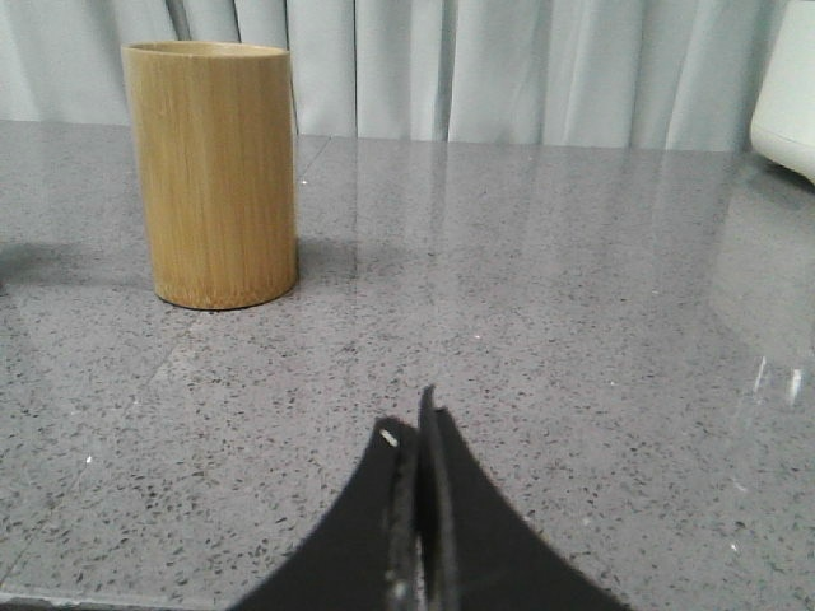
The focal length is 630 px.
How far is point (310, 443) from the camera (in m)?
0.244
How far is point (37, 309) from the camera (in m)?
0.334
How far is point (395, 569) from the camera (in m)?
0.068
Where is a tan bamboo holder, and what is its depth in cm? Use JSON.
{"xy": [210, 102], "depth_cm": 29.4}
